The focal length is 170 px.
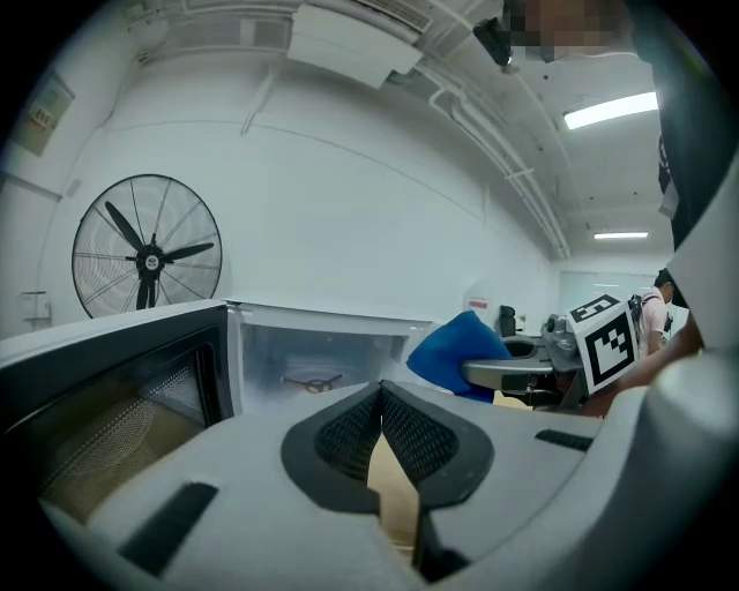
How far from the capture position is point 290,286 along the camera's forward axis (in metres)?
1.075

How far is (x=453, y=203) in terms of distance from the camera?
1.673 meters

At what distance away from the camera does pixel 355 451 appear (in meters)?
0.074

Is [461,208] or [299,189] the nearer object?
[299,189]

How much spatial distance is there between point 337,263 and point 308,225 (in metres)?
0.328

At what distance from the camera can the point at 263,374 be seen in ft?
1.219

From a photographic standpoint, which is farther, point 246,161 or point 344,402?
point 246,161

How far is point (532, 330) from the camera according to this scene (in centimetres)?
291.3

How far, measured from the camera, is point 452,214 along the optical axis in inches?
65.61

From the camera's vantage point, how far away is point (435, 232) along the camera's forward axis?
5.162 feet

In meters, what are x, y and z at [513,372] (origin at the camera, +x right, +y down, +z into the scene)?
(0.142, 0.079, 0.143)

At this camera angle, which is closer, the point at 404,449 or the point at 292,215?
the point at 404,449

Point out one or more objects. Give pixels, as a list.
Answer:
- roller ring (311,379)

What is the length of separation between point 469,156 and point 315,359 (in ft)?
9.265

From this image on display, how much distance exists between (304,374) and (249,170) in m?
1.327

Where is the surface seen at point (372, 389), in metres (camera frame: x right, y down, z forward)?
(-0.001, 0.056, 0.096)

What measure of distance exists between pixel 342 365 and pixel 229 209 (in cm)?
118.3

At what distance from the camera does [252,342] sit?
1.237 feet
